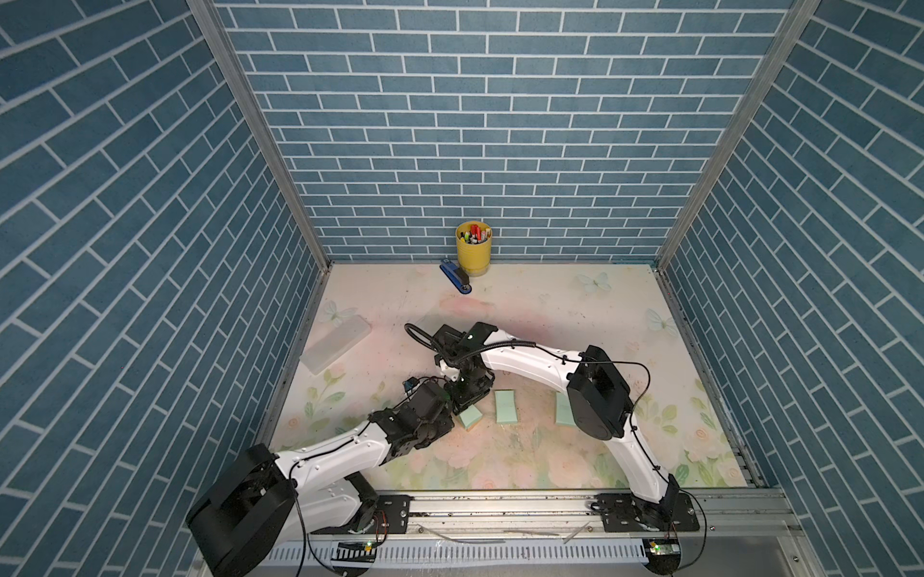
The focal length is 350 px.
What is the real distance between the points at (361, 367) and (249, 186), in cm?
53.8
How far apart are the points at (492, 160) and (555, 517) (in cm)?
88.7
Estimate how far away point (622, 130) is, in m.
0.92
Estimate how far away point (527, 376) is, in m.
0.62
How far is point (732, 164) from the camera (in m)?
0.94
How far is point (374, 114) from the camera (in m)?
0.88
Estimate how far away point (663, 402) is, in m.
0.92
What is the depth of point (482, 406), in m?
0.91
